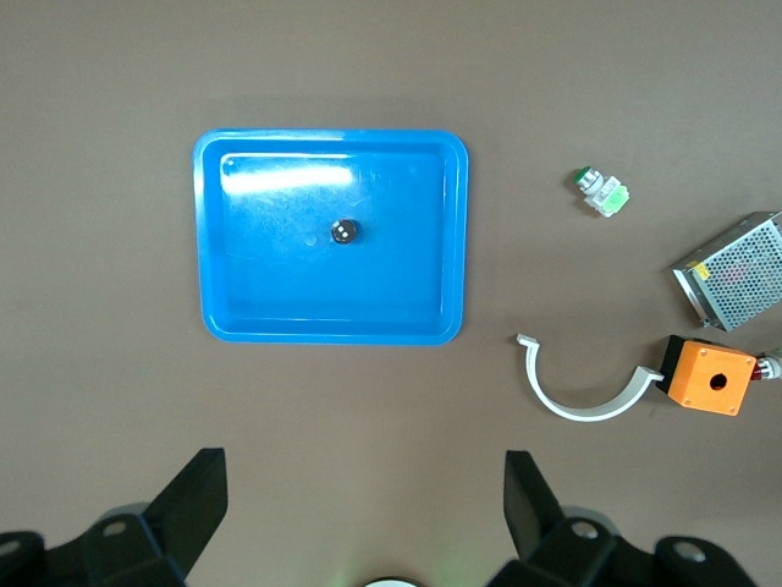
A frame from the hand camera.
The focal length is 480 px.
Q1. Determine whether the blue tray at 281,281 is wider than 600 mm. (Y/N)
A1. N

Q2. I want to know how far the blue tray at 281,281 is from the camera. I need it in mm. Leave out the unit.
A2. 622

